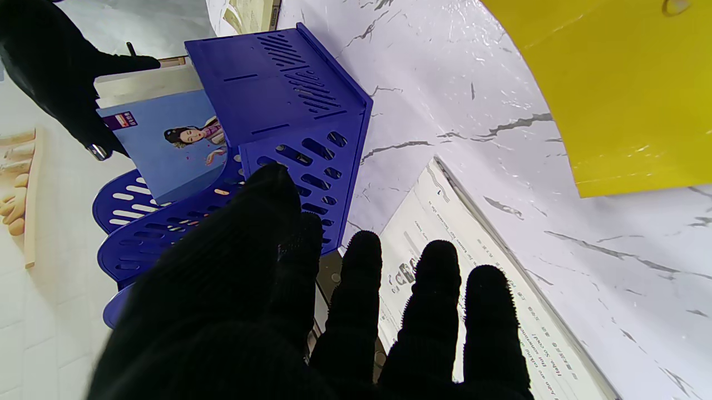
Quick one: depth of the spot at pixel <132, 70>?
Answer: 32.4 cm
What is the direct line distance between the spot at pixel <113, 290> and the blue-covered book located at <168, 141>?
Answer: 43.2 cm
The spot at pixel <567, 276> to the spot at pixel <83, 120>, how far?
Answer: 42.0 cm
